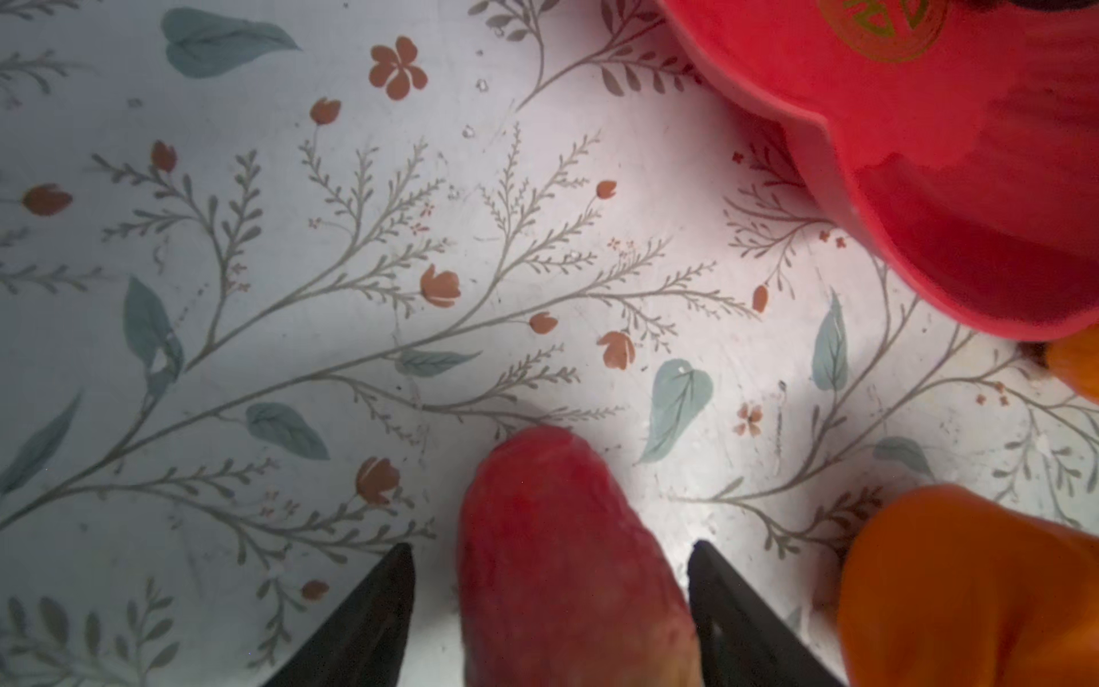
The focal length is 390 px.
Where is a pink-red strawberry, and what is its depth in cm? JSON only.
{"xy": [571, 594], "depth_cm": 7.6}
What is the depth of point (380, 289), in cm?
10.9
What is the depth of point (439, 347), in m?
0.111
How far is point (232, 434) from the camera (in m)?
0.101
